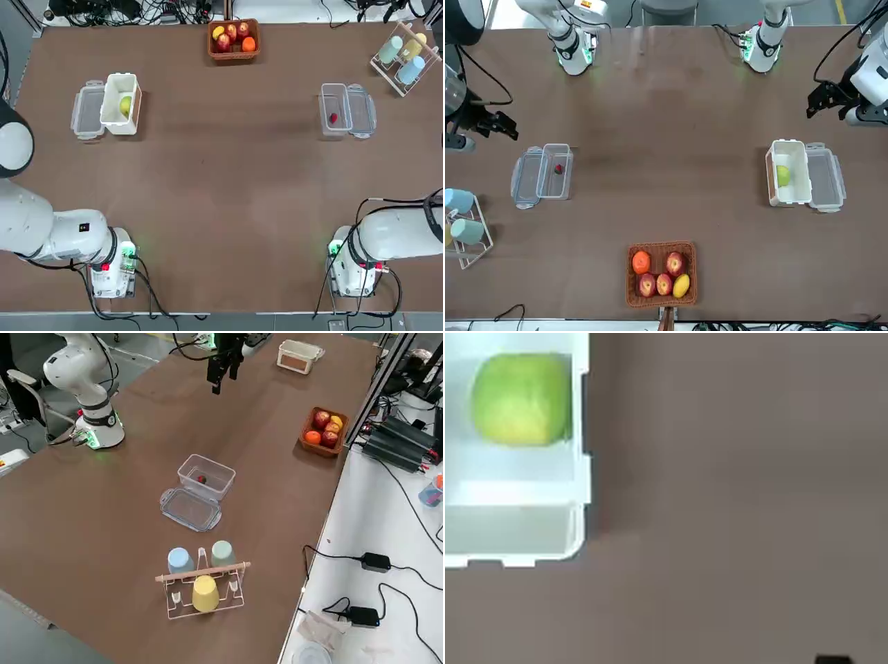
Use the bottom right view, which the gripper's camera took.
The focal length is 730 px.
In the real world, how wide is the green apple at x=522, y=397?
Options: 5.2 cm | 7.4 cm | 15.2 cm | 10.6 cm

7.4 cm

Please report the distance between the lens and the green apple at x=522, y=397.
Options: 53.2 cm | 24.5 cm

53.2 cm

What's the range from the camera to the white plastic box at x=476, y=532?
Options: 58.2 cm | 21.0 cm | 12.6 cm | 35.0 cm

58.2 cm

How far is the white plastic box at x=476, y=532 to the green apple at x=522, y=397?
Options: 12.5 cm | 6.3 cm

12.5 cm

